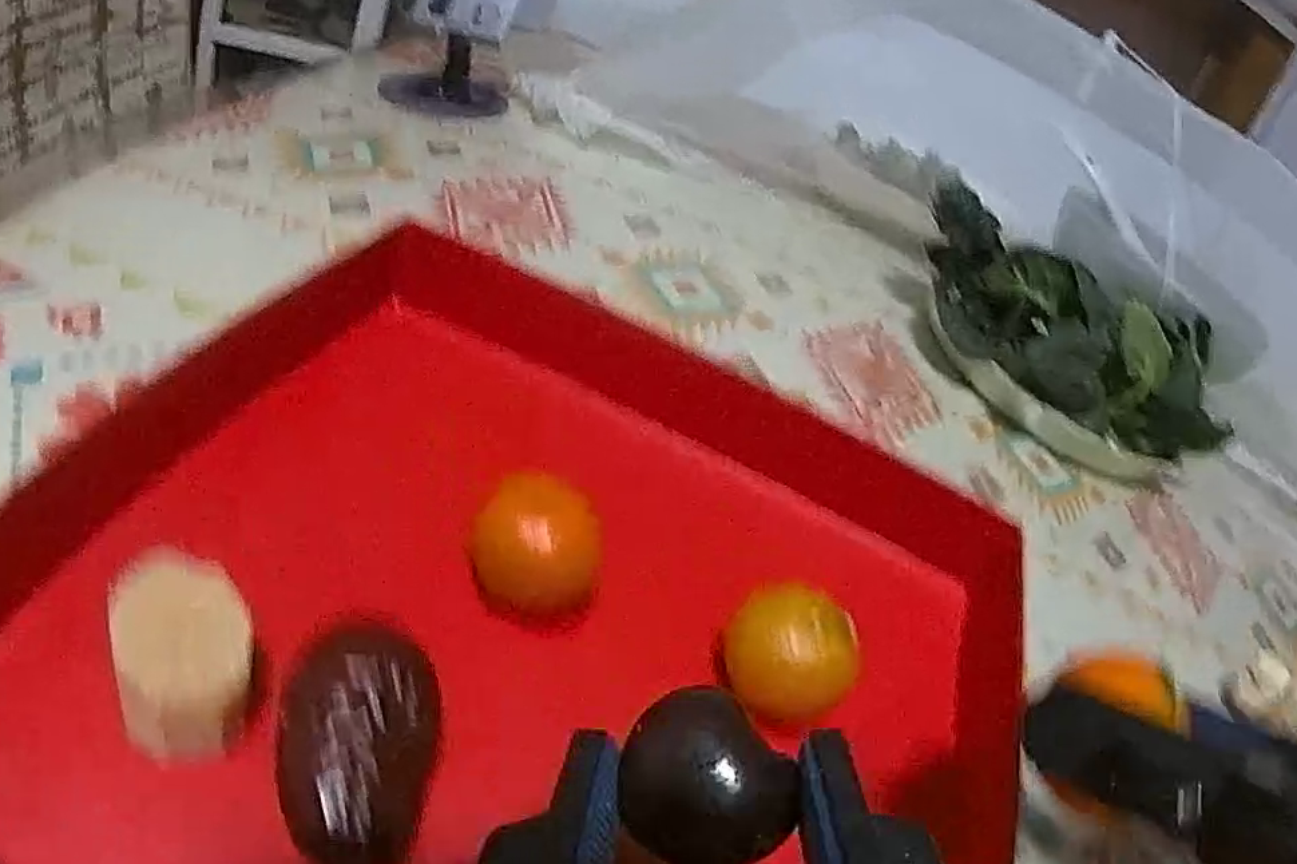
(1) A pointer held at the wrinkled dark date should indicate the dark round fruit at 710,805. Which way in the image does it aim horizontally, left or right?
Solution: right
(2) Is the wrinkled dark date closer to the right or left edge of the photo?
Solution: left
